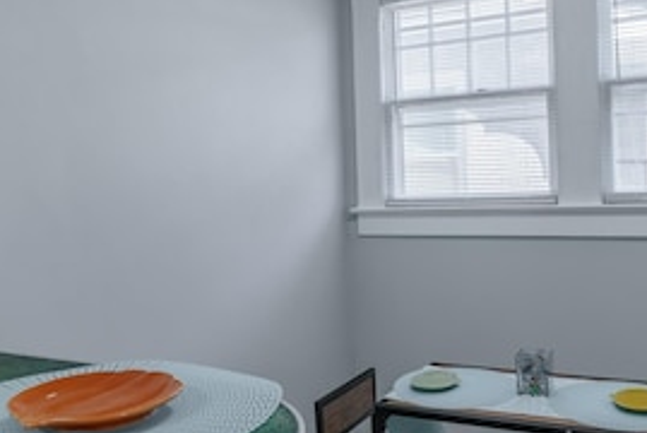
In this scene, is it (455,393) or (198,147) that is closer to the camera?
(455,393)

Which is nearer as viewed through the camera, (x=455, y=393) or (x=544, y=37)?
(x=455, y=393)

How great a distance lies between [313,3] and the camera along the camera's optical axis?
3089 mm

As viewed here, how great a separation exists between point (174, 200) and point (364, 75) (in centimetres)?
131

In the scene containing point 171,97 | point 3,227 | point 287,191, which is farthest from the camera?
point 287,191

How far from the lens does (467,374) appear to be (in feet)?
7.11

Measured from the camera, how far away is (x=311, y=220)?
3.04 metres

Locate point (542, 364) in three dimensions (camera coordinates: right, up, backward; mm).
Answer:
(709, -471, -1930)

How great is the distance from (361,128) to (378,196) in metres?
0.36

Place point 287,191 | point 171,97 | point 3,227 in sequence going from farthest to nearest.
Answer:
1. point 287,191
2. point 171,97
3. point 3,227

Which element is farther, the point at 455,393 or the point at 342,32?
the point at 342,32

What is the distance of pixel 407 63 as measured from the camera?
3.15 metres

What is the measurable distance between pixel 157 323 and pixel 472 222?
1.45 meters

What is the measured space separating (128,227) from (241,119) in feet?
2.29

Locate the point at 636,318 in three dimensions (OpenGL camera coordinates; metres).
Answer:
(1.36, -0.44, -2.55)

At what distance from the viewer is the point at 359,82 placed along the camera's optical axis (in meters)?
3.22

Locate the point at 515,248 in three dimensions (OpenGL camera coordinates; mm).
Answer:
(909, -149, -2812)

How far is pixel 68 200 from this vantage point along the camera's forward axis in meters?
2.01

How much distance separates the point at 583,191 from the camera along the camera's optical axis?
2.65m

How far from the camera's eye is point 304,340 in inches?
117

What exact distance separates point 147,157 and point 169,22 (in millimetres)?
499

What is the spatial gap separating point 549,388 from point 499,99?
1479 millimetres

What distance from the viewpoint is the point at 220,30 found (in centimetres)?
255
